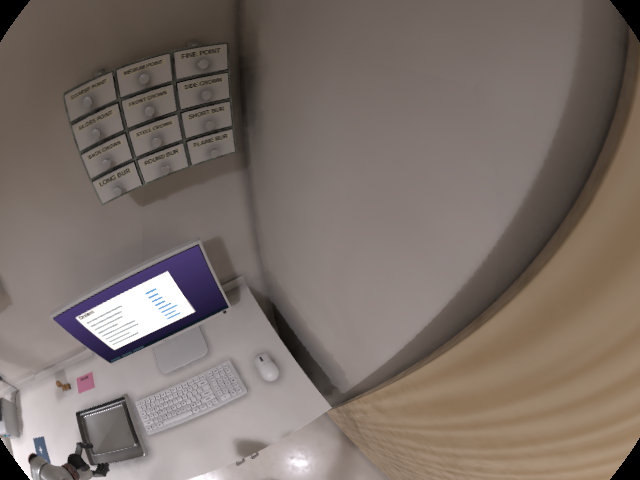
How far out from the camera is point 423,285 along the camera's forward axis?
0.252m

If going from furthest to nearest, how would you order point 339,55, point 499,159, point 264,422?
point 264,422 → point 339,55 → point 499,159

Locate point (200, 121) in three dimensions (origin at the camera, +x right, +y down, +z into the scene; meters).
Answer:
(-0.224, -0.222, 0.344)

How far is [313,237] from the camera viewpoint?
445mm

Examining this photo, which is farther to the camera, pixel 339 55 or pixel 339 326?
pixel 339 326

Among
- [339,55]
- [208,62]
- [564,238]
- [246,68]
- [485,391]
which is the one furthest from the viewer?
[246,68]

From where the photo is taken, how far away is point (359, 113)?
22.7cm

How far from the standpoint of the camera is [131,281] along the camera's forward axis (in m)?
0.419

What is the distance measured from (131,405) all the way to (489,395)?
1.027m

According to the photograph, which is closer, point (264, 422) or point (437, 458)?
point (437, 458)

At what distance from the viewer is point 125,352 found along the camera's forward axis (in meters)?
0.488

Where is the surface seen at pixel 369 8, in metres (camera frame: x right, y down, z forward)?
(0.050, -0.236, 0.140)

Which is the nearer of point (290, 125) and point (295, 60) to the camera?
point (295, 60)

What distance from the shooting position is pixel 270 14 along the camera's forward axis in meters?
0.248

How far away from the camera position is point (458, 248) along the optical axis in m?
0.194

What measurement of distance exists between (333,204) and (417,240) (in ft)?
0.491

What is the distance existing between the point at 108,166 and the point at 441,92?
1.575 feet

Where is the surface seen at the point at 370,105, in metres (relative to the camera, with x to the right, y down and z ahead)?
(0.054, -0.144, 0.210)

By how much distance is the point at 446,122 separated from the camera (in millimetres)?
154

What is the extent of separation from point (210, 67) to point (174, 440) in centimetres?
102.1

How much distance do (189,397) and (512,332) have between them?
85.0cm

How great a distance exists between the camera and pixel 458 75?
12.3 cm

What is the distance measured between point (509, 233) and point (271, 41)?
443 millimetres
